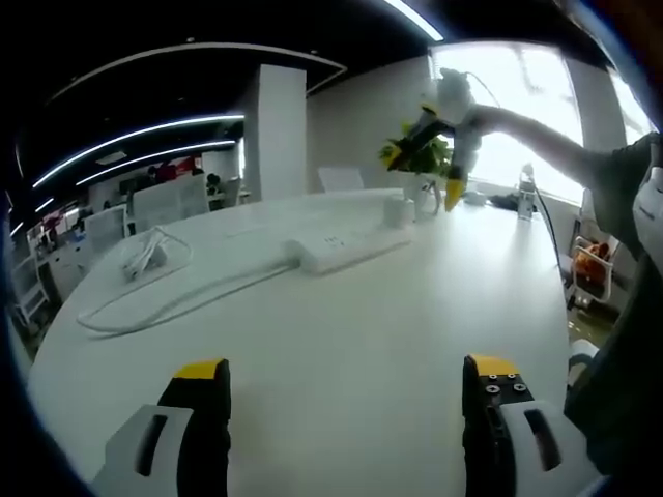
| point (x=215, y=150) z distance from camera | 357.1 cm. |
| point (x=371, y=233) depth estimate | 29.3 cm. |
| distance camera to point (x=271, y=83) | 212.1 cm. |
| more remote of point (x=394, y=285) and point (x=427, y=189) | Point (x=427, y=189). |
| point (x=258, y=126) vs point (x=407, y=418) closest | Point (x=407, y=418). |
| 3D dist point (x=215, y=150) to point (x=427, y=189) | 467.0 cm. |
